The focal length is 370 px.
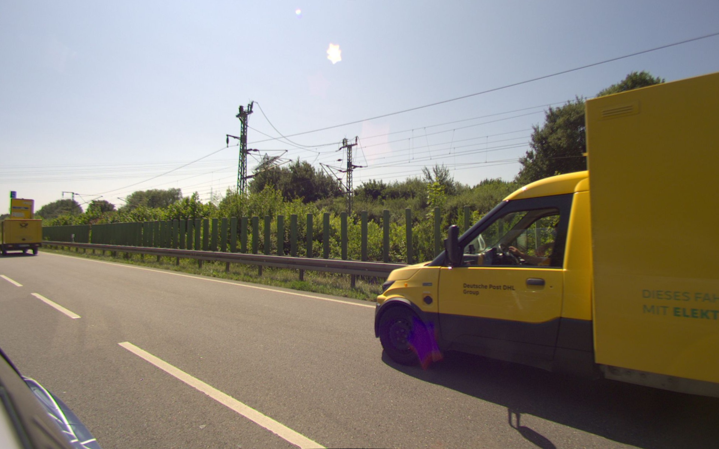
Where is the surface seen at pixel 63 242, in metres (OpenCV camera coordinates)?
(-22.35, 1.44, 28.72)

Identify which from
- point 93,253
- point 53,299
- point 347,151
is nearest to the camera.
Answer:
point 53,299

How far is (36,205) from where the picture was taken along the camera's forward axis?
5158 centimetres

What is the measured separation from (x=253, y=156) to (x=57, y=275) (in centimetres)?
1953

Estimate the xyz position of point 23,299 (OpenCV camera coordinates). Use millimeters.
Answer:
(-7397, 1657, 8355)

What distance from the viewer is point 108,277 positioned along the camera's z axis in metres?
12.5

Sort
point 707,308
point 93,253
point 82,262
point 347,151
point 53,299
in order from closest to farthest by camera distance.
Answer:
point 707,308 → point 53,299 → point 82,262 → point 93,253 → point 347,151

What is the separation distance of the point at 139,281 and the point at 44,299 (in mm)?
2660

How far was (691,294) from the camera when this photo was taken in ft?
8.27

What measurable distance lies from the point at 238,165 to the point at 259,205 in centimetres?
1243

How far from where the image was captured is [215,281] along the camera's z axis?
11206 millimetres

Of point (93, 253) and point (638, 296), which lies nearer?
point (638, 296)

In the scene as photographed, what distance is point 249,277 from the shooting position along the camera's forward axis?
37.8ft

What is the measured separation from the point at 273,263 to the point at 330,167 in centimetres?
2651

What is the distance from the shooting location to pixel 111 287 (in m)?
9.99

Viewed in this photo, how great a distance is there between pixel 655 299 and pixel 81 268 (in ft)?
62.7

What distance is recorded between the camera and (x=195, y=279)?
11.5 metres

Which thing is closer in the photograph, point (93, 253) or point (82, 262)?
point (82, 262)

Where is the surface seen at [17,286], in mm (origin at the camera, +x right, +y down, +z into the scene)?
(-9573, 1737, 10628)

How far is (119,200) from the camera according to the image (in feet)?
229

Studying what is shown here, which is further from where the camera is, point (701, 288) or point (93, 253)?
point (93, 253)

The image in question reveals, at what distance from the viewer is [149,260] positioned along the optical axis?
713 inches

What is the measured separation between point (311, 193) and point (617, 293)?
59166 mm
